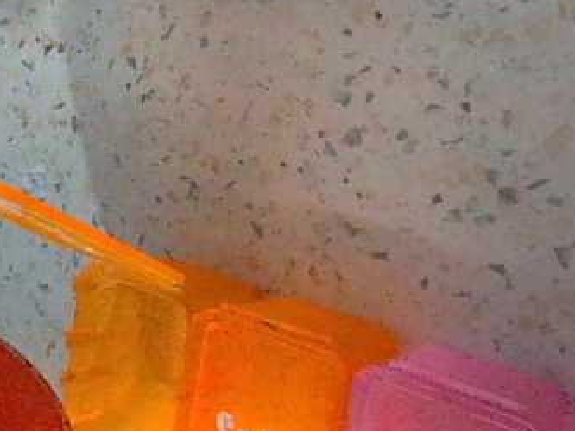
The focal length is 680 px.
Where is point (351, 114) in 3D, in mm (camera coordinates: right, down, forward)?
(11, -18, 119)

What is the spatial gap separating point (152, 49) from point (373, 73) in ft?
0.166

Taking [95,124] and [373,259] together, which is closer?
[373,259]

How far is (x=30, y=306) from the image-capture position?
165mm

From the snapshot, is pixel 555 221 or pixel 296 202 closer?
pixel 555 221

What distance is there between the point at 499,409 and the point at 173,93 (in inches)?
3.54

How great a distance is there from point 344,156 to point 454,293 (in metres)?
0.031

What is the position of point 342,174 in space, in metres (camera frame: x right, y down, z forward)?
(0.010, -0.007, 0.120)

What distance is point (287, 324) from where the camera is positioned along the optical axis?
0.101 metres

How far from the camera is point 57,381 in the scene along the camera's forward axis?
16.1cm

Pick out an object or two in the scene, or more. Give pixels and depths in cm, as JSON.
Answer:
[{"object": "containers", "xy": [465, 424], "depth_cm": 8.5}, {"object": "end orange box", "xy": [120, 356], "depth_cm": 12.9}, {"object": "table", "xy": [456, 28], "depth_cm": 10.8}]

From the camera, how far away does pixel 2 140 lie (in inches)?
6.65

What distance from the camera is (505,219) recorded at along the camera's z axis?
4.11 inches

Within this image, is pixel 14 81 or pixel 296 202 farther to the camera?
pixel 14 81

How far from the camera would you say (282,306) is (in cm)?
11.3

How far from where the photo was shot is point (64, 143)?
15.7cm

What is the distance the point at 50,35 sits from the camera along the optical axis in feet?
0.520
